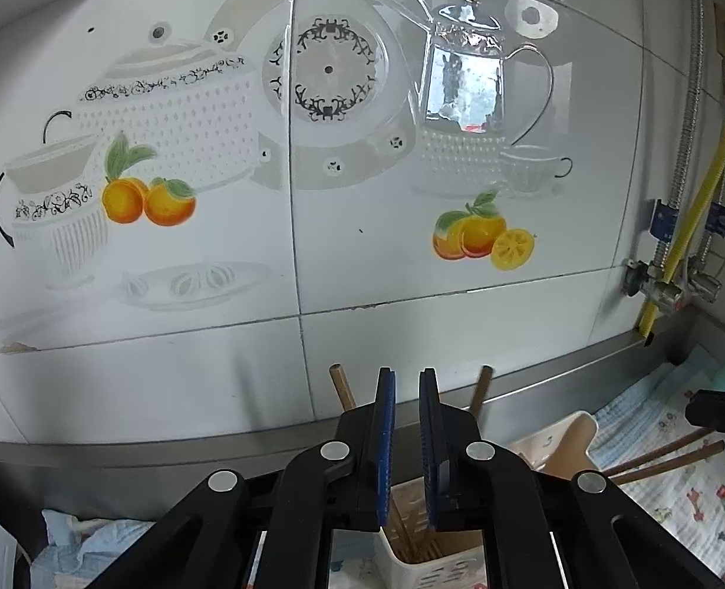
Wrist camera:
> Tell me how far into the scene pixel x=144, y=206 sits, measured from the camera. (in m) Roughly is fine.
0.19m
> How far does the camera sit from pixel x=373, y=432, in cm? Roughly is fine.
8cm
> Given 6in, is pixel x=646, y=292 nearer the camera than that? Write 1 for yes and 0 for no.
0
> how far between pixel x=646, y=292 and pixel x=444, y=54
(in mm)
348mm
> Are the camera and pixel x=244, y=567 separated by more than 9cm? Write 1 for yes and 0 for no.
0
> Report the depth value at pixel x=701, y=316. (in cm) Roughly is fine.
43cm
